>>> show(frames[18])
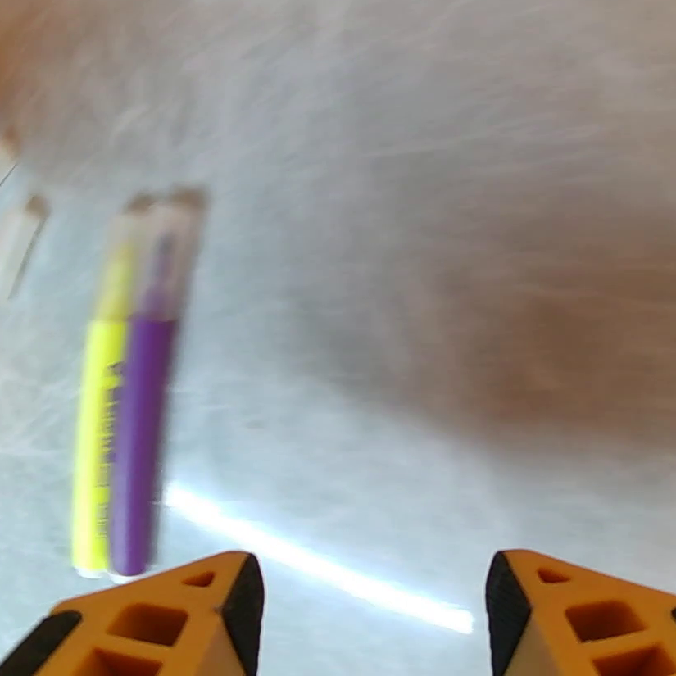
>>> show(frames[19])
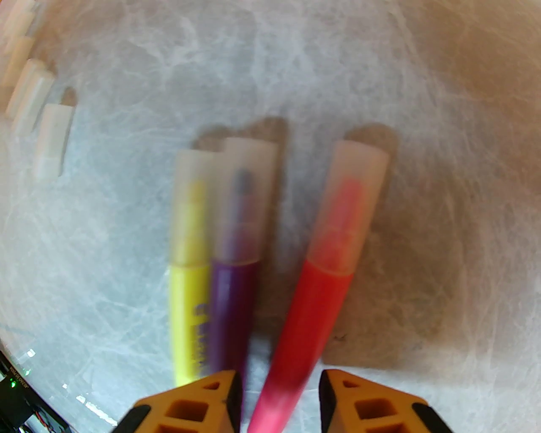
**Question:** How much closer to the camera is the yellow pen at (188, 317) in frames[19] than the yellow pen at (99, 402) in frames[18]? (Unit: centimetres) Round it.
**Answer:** 7cm

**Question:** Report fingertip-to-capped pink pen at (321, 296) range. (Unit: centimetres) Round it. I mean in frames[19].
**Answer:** 3cm

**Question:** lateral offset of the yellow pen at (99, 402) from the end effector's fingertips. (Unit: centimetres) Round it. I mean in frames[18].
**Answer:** 9cm to the left

